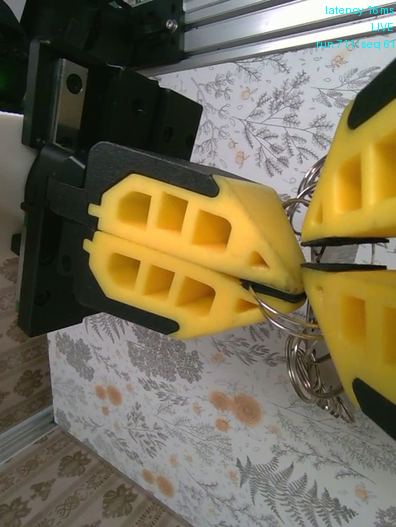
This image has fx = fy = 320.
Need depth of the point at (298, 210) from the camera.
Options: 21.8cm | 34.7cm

34.7cm

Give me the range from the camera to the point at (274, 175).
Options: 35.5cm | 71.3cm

35.5cm

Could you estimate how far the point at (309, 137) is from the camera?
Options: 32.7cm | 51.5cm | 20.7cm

32.7cm

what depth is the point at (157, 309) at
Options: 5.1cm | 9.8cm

9.8cm

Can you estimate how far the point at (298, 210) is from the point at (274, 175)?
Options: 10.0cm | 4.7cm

4.7cm

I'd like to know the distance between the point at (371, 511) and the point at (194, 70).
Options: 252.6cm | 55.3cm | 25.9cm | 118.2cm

55.3cm

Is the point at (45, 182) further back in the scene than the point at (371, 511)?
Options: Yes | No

No

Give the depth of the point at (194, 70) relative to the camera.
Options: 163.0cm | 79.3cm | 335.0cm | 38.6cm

38.6cm

